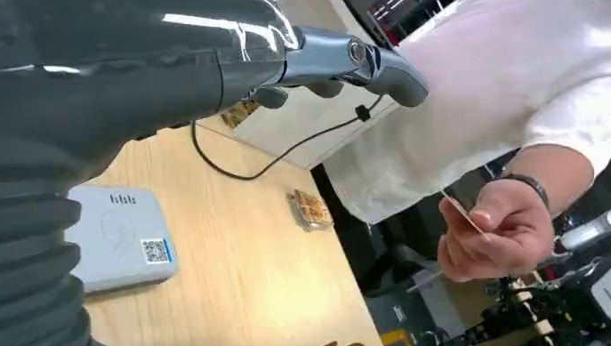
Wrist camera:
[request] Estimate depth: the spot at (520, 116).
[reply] 63.9 centimeters
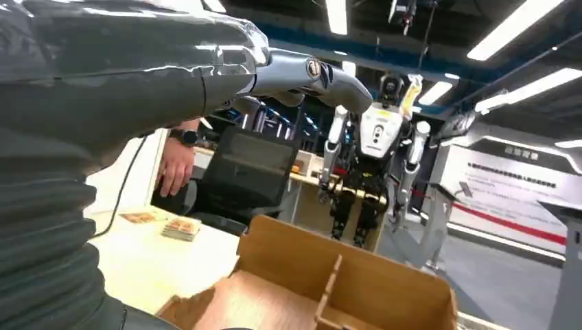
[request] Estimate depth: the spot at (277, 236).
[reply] 29.6 centimeters
